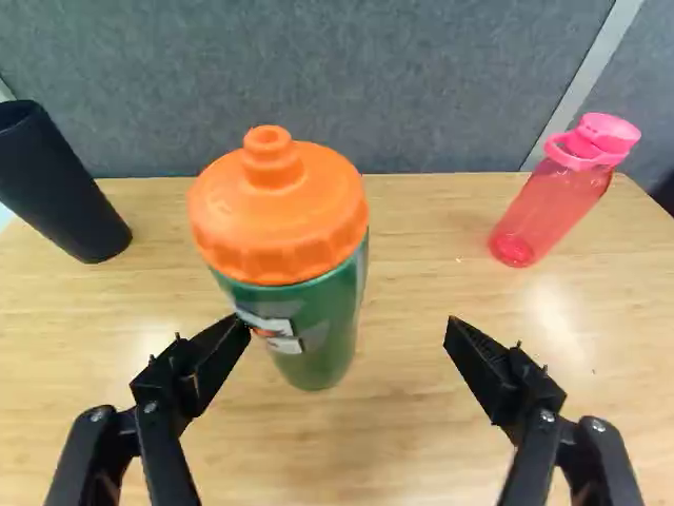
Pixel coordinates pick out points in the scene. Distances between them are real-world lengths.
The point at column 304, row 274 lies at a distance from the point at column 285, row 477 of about 19 centimeters.
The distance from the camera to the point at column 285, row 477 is 19 centimeters.
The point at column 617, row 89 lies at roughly 38 centimeters from the camera.
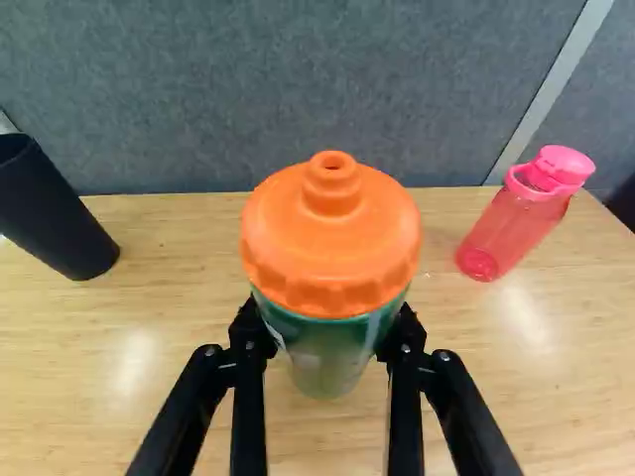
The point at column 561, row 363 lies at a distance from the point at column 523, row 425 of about 9 centimeters.
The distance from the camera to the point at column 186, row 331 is 26 centimeters.
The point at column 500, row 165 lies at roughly 45 centimeters from the camera.
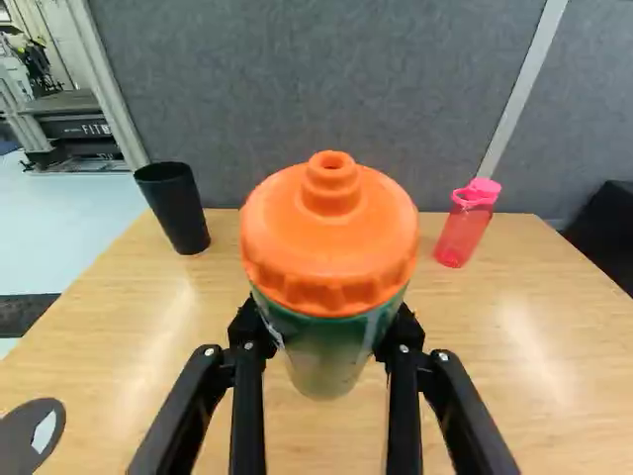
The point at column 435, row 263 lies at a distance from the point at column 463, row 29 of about 44 centimeters.
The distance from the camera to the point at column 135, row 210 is 180 centimeters.
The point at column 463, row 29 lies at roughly 42 centimeters from the camera.
